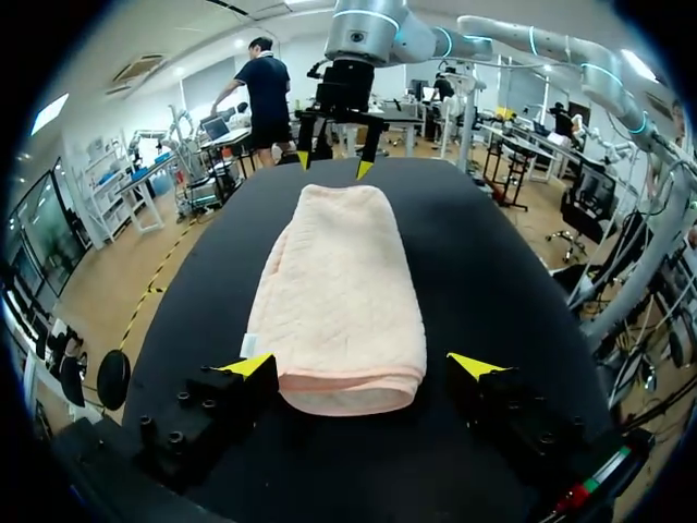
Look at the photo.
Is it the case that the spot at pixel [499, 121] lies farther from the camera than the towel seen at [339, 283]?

yes

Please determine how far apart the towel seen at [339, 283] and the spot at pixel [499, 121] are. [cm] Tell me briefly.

From the towel seen at [339, 283] to the spot at pixel [499, 121] it is 448.7 cm.

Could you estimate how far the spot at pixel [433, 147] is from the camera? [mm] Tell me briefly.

Along the camera's viewing axis, the spot at pixel [433, 147] is 3202 mm out.

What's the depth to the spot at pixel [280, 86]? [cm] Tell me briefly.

From where the picture was taken, the spot at pixel [280, 86] is about 134.0 cm away.

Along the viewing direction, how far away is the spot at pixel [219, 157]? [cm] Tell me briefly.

The spot at pixel [219, 157] lies at roughly 208.4 cm from the camera.

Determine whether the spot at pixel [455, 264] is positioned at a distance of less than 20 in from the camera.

yes

